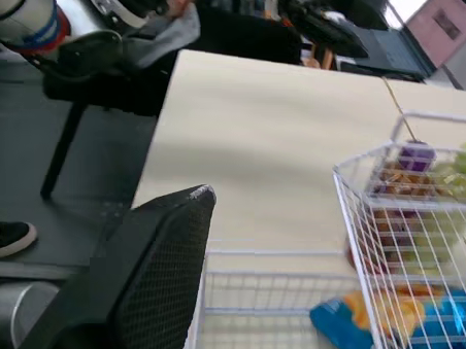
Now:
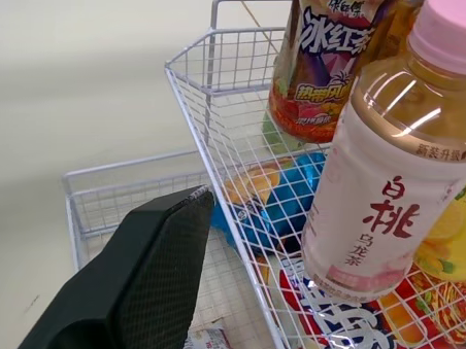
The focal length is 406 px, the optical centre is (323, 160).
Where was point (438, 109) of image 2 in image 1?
out of view
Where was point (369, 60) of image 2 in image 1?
out of view
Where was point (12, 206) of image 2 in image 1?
hidden
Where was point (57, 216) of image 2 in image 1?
hidden
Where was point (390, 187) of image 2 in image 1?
out of view
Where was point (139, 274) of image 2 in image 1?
on the gripper
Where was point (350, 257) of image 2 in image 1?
out of view
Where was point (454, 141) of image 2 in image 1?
out of view
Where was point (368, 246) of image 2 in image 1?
out of view
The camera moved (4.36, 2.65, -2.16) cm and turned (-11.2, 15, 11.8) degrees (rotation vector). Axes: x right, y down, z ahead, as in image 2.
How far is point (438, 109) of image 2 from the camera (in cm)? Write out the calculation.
Same point in image 1: out of view, so can't triangulate
Estimated depth ≈ 14.8 cm
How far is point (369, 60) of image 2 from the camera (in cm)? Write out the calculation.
Same point in image 1: out of view, so can't triangulate
Estimated depth ≈ 25.3 cm
